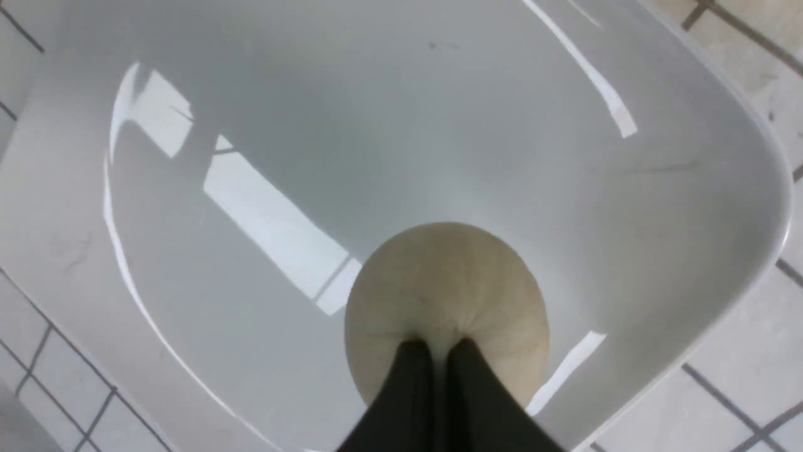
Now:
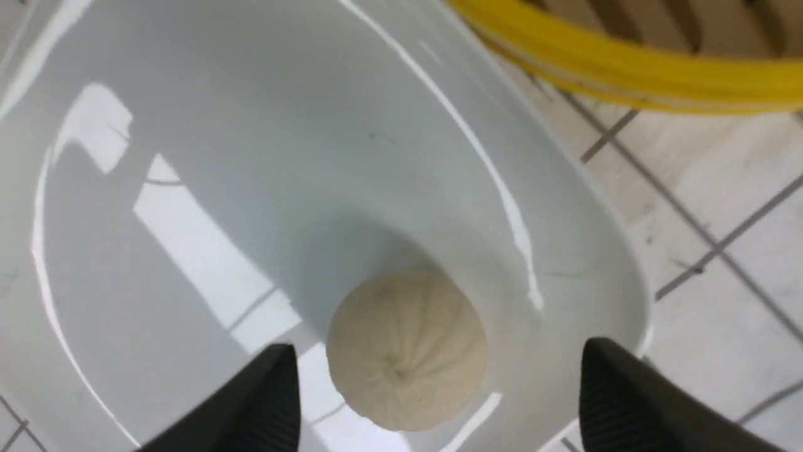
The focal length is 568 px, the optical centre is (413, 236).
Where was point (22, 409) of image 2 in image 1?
[108, 379]
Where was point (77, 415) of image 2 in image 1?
[160, 381]
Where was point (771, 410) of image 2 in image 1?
out of view
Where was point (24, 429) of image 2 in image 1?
[112, 399]
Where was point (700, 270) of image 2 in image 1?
out of view
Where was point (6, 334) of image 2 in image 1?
[84, 307]
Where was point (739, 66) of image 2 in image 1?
out of view
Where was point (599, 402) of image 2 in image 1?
on the gripper
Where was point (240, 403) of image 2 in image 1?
on the gripper
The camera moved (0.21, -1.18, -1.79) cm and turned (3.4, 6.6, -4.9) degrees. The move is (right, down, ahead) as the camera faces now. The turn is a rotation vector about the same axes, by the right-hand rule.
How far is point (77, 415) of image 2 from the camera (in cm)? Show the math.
Match in image 1: (160, 381)
Lens distortion: small
Without the rotation = (160, 381) rotated by (-3.4, -6.6, 4.9) degrees = (58, 401)
Parallax in x = 58 - 77 = -19 px
Pixels from centre = 58 - 413 = -355 px
Depth = (focal length * move right - pixels from centre * move ahead) / parallax = (568 * 0.21 - (-355) * (-1.79)) / (-19) = (119.28 - 635.45) / (-19) = -516.17 / (-19) = 27.2 cm
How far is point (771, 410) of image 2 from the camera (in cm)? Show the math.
Match in image 1: out of view, so can't triangulate
Depth ≈ 18.5 cm
